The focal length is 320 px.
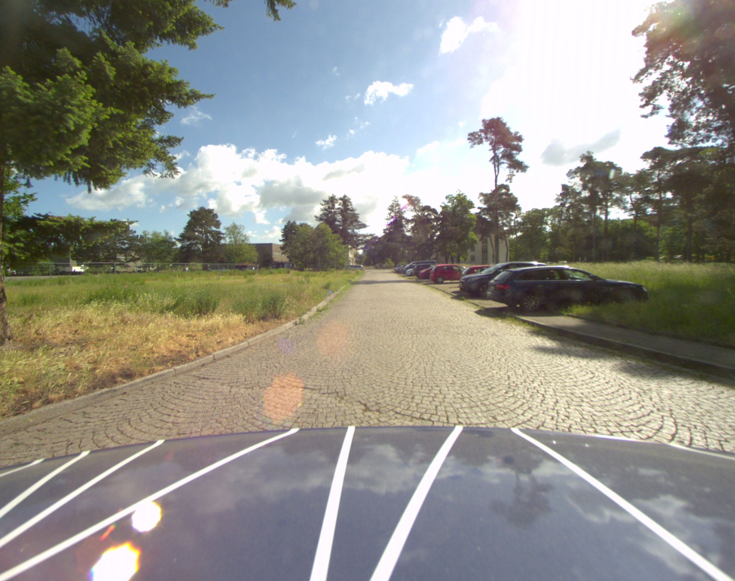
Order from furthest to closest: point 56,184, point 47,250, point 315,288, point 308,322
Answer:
point 315,288, point 308,322, point 47,250, point 56,184

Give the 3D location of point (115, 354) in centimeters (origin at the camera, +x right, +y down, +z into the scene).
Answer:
(-415, 104, 509)

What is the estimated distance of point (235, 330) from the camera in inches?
286

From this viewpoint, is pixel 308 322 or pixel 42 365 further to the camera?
pixel 308 322

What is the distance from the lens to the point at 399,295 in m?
17.0

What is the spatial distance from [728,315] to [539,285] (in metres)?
3.92

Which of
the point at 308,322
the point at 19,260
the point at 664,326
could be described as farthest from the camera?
the point at 308,322

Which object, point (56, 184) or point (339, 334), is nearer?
point (56, 184)

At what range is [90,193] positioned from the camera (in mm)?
5410

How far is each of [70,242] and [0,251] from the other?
3.25 feet

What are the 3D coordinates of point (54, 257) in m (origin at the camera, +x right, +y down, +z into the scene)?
(-5.52, -0.57, 5.29)

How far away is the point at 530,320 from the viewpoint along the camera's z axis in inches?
387

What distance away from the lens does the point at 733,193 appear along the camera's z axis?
21.3m

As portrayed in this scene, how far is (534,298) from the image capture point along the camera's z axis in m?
10.3

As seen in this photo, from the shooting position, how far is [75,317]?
25.0 feet

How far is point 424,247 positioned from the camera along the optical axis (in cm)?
6776

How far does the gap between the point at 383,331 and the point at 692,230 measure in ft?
218

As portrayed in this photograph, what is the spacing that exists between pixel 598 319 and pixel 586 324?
15.4 inches

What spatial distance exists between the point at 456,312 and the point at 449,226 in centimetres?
5814

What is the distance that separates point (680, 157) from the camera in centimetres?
4998

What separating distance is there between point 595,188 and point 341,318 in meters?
64.1

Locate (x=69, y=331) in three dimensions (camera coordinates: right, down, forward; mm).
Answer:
(-5740, 776, 5887)
